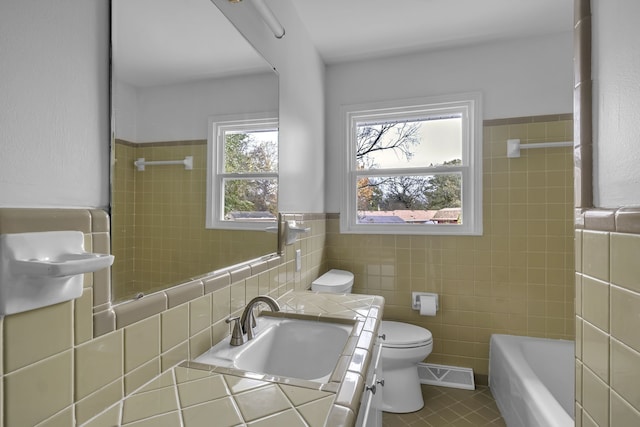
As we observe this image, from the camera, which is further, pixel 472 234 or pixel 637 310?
pixel 472 234

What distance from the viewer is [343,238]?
2672mm

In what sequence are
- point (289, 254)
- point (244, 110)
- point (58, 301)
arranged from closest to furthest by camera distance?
point (58, 301), point (244, 110), point (289, 254)

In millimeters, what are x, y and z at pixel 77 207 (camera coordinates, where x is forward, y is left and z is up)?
(661, 500, 12)

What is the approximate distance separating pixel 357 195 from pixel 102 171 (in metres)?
2.15

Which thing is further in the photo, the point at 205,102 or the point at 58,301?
the point at 205,102

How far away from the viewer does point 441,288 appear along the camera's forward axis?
2445 millimetres

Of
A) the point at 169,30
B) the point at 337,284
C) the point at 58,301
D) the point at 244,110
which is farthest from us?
the point at 337,284

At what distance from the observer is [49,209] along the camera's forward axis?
23.5 inches

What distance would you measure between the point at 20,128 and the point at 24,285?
28 centimetres

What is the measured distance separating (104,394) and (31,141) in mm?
533

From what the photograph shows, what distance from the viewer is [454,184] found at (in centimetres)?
249

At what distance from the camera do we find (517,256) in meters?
2.30

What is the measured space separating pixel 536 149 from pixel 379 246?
130 centimetres

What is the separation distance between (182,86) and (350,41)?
1.73 metres

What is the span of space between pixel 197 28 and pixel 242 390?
1.13 m

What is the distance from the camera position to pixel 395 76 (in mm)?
2564

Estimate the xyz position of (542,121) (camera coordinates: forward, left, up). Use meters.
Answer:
(2.24, -1.56, 0.64)

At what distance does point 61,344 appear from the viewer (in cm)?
60

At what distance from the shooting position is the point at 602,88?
0.74 m

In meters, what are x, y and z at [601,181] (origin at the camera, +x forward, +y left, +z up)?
(0.75, -0.66, 0.07)

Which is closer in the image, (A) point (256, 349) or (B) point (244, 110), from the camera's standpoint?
(A) point (256, 349)

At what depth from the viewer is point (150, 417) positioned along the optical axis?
670 millimetres
